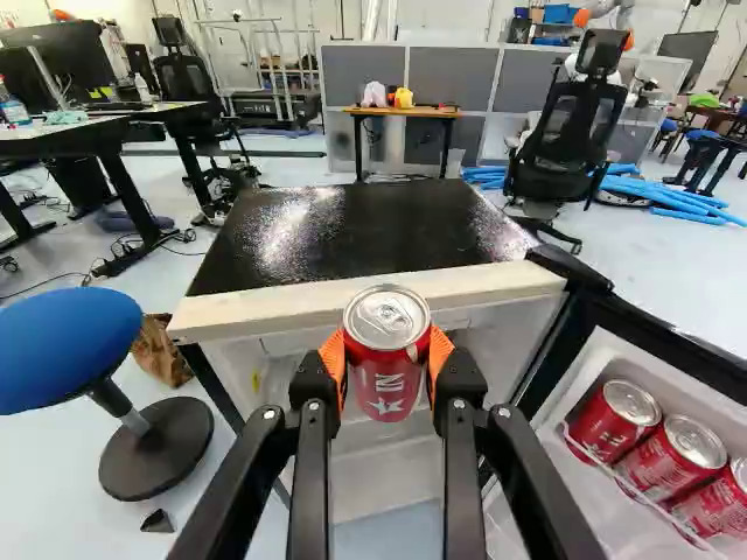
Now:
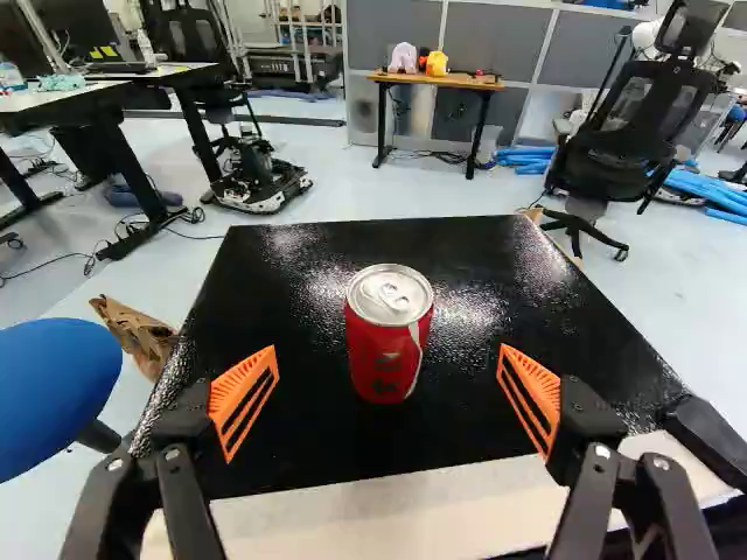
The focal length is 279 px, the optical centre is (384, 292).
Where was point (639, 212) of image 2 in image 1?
[585, 209]
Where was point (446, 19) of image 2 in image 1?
[409, 61]
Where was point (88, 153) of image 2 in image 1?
[81, 185]
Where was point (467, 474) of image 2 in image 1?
[400, 277]
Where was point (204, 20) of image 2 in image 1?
[195, 65]
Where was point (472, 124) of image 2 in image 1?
[438, 148]
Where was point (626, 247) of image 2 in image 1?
[579, 242]
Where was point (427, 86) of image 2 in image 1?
[397, 117]
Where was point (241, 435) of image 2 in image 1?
moved
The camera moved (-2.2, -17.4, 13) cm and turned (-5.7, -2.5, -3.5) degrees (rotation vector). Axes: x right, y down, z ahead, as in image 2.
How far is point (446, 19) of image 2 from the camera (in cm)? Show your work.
In image 1: (409, 61)
Lens distortion: small
With the camera's turn undone = (409, 61) rotated by (5.7, 2.5, 3.5) degrees = (441, 11)
Disparity in y = 11 − 19 = -8 px, too small to triangulate
Depth ≈ 215.6 cm
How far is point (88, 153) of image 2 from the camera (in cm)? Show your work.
In image 1: (81, 185)
Lens distortion: too large to triangulate
Depth ≈ 226.6 cm
